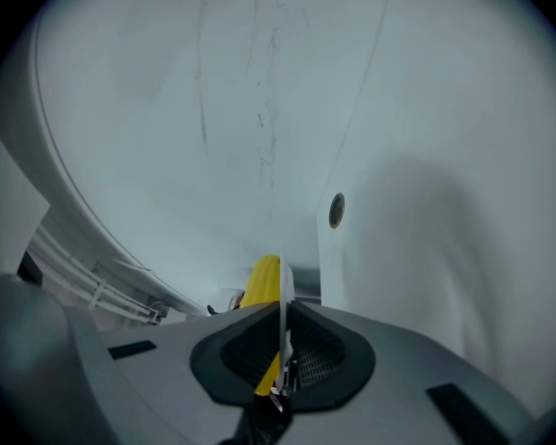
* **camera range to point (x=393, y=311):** 0.093m
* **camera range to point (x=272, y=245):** 0.588m
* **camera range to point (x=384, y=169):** 0.139m
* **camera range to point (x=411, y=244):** 0.092m
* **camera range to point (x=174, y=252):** 0.798m
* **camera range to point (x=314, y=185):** 0.367m
